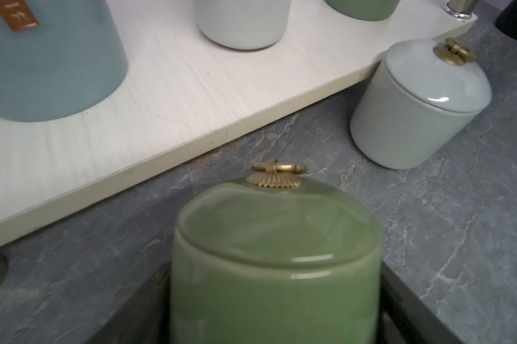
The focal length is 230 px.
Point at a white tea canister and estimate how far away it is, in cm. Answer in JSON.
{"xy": [429, 90], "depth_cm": 14.8}
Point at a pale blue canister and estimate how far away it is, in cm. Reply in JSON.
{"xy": [35, 73], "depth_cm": 10.4}
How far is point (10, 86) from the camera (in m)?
0.104
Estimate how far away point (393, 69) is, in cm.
16.2
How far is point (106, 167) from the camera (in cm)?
11.1
